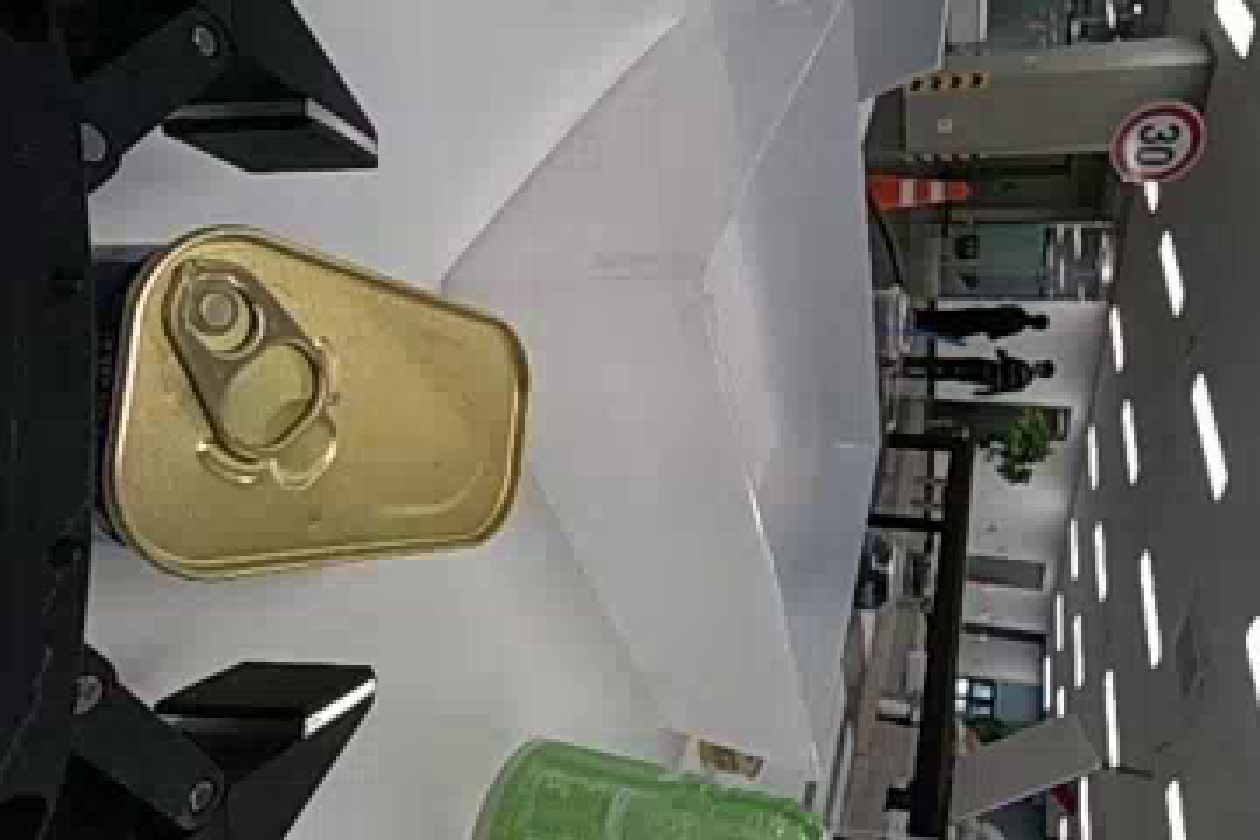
Please work out how wide the can at <316, 411> is. Tell me briefly. It measures about 5.8 cm.
How far into the scene is the can at <316, 411>, counting from the camera? Tell me briefly. Maybe 13.9 cm.
